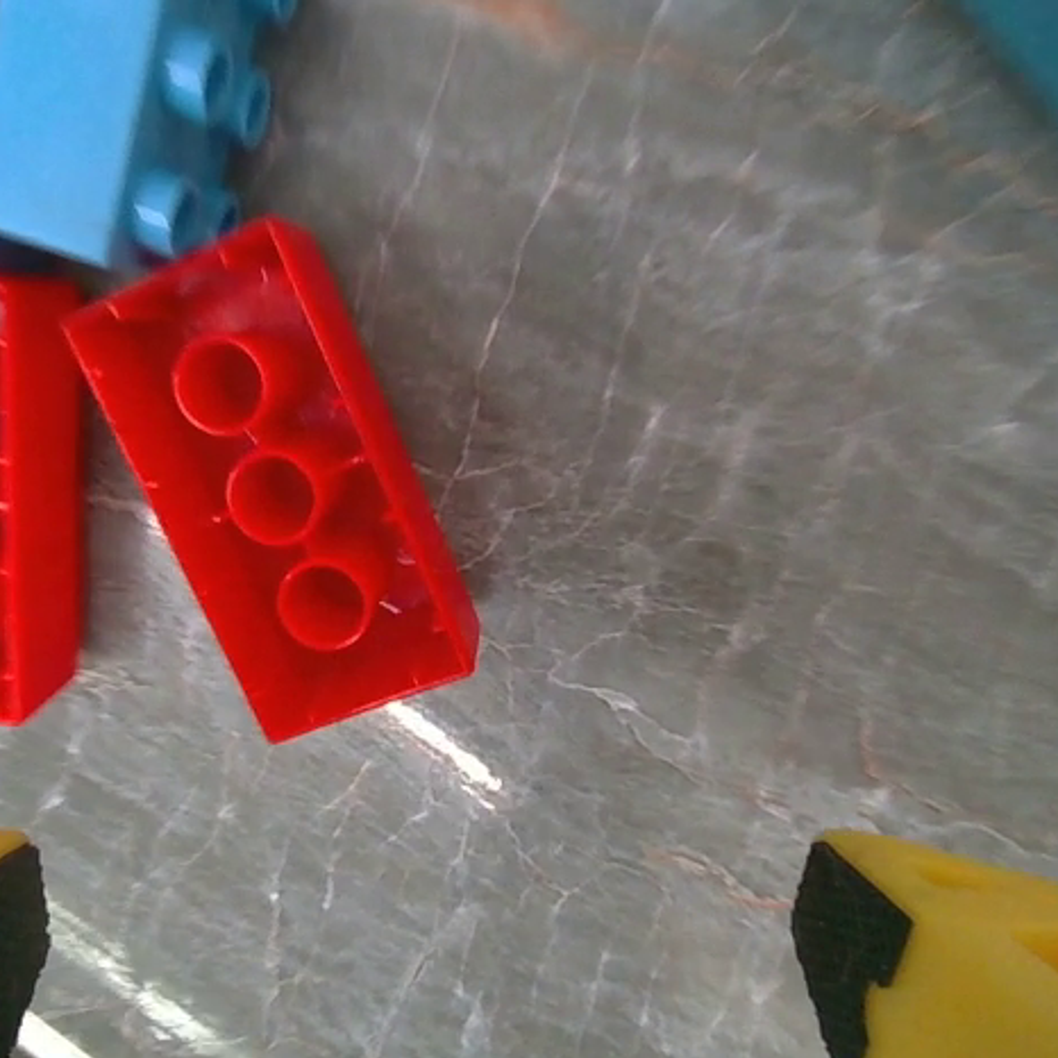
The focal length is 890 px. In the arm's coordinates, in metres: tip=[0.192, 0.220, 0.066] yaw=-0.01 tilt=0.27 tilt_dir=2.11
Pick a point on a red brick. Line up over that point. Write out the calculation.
Red brick: at (273, 507)
Where the gripper would land: (465, 683)
Offset right in the picture ≈ -0.024 m
Offset up in the picture ≈ 0.033 m
Picture right, in the arm's axes = (cos(yaw), sin(yaw)) = (cos(-0.01), sin(-0.01)) = (1.000, -0.010)
Picture up, in the arm's axes = (-sin(yaw), cos(yaw)) = (0.010, 1.000)
Move = offset right * picture right + offset up * picture up = -0.024 * (1.000, -0.010) + 0.033 * (0.010, 1.000) = (-0.024, 0.033) m
Target = tip + move = (0.192, 0.220) + (-0.024, 0.033) = (0.168, 0.253) m
Distance to move = sqrt((-0.024)^2 + 0.033^2) = 0.041 m
Lined up before moving (within 0.02 m)? 0.041 >= 0.02, so no
